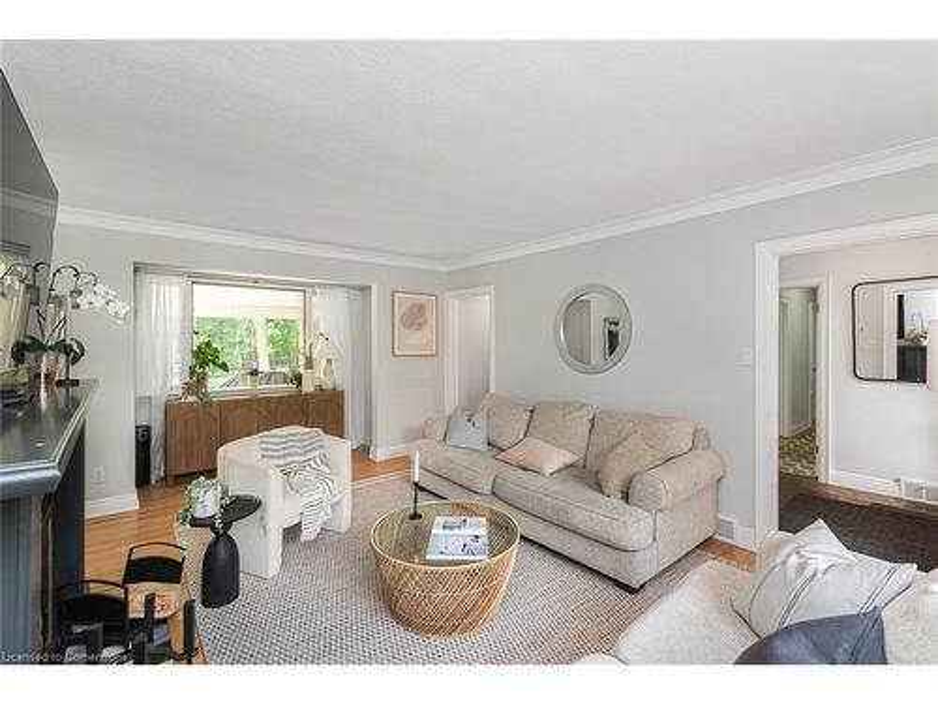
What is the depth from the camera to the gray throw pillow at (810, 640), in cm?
82.0
